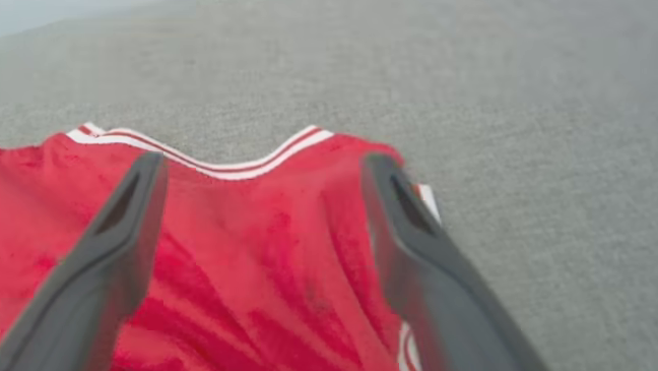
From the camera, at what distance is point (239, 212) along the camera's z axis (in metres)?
0.20

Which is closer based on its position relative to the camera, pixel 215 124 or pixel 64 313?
pixel 64 313

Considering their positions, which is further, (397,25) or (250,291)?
(397,25)

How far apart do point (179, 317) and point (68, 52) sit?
0.27 metres

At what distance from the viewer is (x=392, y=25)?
30.8 centimetres

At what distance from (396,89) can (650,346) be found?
6.03 inches

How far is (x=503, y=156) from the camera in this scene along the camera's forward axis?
235 mm

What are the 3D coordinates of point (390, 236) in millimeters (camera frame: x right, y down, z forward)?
(10, 9, 89)

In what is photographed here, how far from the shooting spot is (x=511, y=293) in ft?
0.65

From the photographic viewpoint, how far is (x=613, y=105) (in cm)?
25.0

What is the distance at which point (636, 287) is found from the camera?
19.5 cm

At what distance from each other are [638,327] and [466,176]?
8.2cm

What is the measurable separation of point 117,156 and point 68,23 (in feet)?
0.74

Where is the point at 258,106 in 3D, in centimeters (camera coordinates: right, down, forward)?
(-3.9, -4.5, 27.2)

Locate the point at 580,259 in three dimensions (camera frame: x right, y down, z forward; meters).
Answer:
(0.094, 0.027, 0.203)

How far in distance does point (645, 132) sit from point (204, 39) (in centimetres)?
25.5

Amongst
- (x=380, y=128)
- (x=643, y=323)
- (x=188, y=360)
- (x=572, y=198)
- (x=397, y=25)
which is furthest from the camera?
(x=397, y=25)

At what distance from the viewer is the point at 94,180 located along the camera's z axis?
23.0 centimetres

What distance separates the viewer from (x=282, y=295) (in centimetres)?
17.2

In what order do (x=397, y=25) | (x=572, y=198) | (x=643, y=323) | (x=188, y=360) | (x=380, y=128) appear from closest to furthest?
(x=188, y=360)
(x=643, y=323)
(x=572, y=198)
(x=380, y=128)
(x=397, y=25)

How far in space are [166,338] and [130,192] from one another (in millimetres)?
87

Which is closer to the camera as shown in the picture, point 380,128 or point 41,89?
point 380,128

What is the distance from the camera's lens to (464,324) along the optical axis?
76 millimetres
